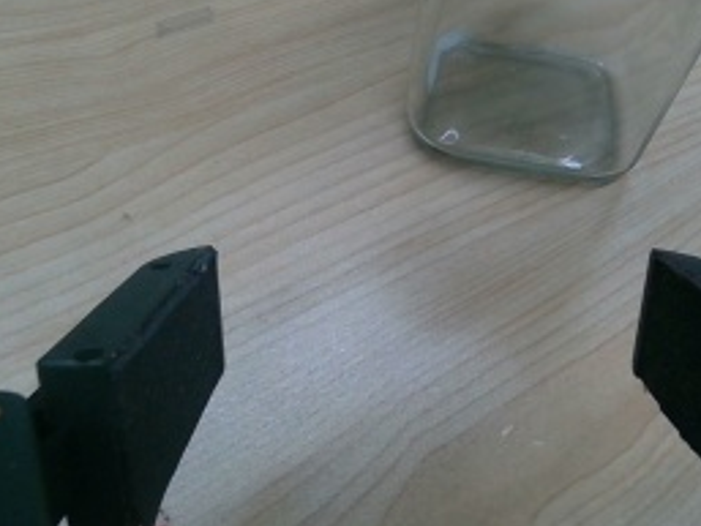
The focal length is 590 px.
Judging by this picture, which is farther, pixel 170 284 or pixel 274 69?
pixel 274 69

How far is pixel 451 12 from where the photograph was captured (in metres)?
0.145

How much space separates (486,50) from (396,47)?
0.233 feet

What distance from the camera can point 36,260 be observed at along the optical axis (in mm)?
152

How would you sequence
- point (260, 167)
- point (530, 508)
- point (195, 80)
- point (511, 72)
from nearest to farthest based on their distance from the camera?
point (530, 508) → point (511, 72) → point (260, 167) → point (195, 80)

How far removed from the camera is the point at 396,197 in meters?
0.170

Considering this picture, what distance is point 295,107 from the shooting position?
191 mm

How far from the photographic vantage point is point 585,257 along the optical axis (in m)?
0.161

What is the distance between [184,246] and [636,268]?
122mm

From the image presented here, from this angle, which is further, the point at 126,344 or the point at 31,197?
the point at 31,197

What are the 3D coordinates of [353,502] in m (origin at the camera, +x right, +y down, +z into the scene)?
(0.001, 0.049, 0.121)

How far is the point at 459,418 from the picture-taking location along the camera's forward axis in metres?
0.132

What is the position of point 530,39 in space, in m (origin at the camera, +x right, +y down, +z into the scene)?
(0.045, -0.055, 0.143)

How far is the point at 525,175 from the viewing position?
0.583 feet

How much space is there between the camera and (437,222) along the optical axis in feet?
0.543

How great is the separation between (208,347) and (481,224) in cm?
9.6

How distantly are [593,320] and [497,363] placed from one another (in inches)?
1.16

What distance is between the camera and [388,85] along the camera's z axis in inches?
7.87

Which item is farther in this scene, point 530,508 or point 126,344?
point 530,508

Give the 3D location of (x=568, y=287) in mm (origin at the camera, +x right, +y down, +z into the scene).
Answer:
(58, 6, 154)

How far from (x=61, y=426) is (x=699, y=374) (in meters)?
0.082

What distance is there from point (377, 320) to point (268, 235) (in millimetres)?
38

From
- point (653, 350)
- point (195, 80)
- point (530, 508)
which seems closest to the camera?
point (653, 350)
